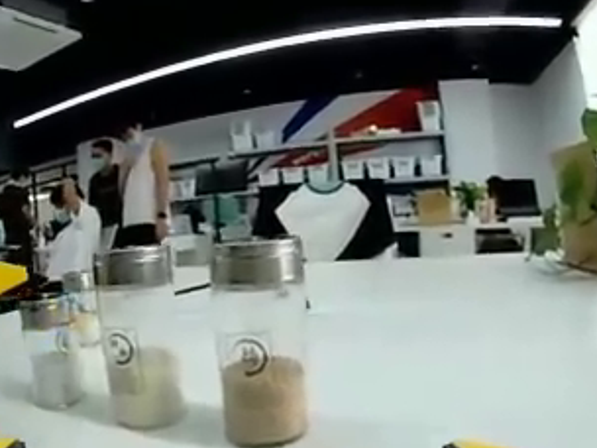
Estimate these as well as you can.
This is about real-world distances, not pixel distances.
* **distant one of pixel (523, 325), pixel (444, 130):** pixel (444, 130)
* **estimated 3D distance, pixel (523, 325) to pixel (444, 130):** 4.645 m
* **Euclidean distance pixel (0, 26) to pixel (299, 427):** 3.271 m
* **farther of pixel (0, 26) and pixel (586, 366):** pixel (0, 26)
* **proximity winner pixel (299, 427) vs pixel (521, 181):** pixel (299, 427)
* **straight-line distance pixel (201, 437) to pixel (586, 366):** 0.315 m
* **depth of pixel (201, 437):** 0.234 m
